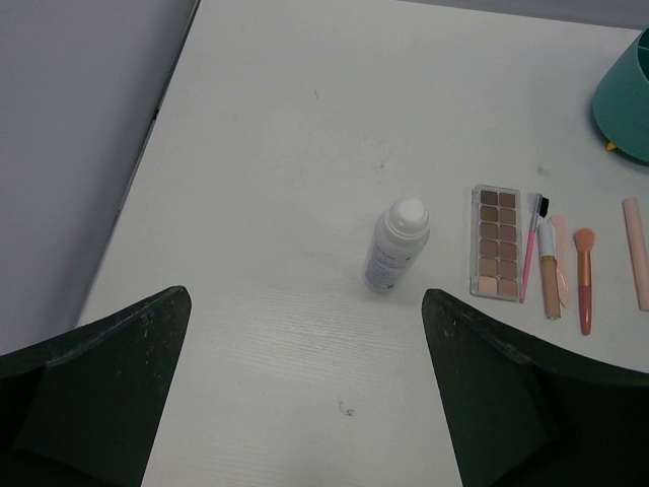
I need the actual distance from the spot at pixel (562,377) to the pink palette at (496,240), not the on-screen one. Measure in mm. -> That's roughly 402 mm.
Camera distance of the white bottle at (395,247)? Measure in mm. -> It's 295 mm away.
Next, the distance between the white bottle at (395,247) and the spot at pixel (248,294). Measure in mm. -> approx 186 mm
